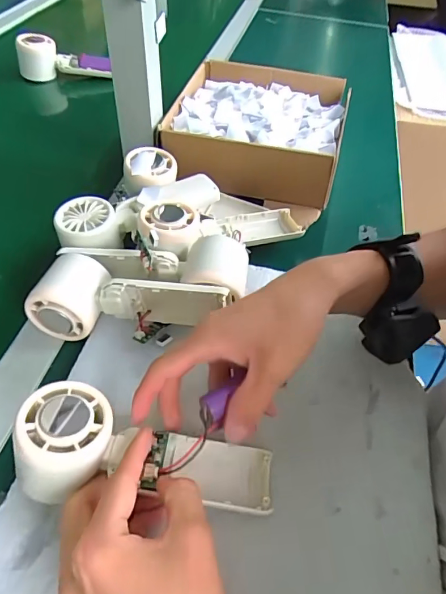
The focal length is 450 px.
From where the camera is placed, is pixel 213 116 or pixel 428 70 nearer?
pixel 213 116

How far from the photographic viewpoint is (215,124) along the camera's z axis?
1.666ft

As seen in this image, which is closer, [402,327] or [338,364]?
[402,327]

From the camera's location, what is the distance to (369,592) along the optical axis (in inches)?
10.94

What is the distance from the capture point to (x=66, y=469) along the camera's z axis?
0.884 feet

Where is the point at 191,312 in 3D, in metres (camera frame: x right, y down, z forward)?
(-0.027, 0.012, 0.385)

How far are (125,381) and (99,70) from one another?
0.56 meters

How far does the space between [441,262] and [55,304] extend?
0.32m

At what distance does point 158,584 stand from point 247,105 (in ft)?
1.60

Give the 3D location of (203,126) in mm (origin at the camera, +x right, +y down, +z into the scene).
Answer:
(-23, -195, 505)

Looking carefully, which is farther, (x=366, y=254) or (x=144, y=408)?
(x=366, y=254)

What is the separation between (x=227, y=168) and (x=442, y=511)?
37.6cm

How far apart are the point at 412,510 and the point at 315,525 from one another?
0.211 ft

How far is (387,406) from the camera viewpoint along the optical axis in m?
0.35

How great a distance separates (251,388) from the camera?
28.7cm

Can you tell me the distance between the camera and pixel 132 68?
45.7 cm

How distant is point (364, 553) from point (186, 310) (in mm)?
212

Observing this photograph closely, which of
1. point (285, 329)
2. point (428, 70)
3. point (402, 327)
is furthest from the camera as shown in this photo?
point (428, 70)

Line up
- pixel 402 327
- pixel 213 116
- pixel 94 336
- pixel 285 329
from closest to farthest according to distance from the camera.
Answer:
1. pixel 285 329
2. pixel 402 327
3. pixel 94 336
4. pixel 213 116

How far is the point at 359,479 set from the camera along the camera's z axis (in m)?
0.32

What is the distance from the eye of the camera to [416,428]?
33.7cm

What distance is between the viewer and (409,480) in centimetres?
31.2

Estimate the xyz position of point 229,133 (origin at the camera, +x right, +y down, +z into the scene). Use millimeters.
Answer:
(7, -184, 499)
